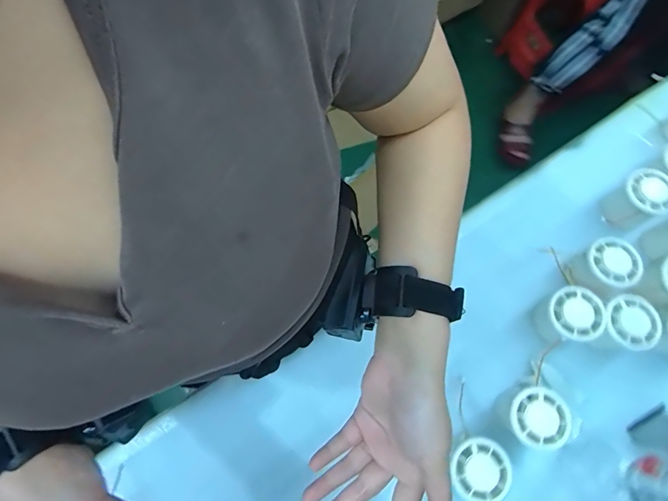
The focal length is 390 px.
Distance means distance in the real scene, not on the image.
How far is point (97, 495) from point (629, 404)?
0.51m

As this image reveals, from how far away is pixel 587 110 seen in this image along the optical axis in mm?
1245

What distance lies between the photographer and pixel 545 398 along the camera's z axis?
0.38 metres

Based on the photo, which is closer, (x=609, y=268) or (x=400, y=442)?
(x=400, y=442)

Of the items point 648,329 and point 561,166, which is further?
point 561,166

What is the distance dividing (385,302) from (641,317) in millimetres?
318

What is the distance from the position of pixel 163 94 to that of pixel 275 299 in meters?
0.11

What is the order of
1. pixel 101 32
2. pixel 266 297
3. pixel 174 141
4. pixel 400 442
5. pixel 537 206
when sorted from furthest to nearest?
pixel 537 206, pixel 400 442, pixel 266 297, pixel 174 141, pixel 101 32

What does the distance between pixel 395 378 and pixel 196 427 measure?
290 millimetres

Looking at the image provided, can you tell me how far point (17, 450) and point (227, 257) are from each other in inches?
8.75

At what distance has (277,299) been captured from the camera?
0.20m

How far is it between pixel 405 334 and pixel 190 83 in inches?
7.50

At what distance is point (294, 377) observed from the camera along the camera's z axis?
17.81 inches

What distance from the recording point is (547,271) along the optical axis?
45.3 centimetres

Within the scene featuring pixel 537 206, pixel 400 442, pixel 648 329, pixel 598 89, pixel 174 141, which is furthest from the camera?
pixel 598 89

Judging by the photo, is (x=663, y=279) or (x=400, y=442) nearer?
(x=400, y=442)

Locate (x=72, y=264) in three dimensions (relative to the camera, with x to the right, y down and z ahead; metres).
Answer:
(-0.108, 0.006, 0.160)

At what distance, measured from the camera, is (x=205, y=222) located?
0.15 meters

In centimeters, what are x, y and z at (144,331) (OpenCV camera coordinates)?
(-8.4, 3.6, 17.1)

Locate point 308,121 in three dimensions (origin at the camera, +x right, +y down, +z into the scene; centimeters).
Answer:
(-1.0, -5.1, 15.3)

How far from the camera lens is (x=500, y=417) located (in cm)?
42.1

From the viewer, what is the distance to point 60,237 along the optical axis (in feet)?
0.49

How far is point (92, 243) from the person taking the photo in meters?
0.16
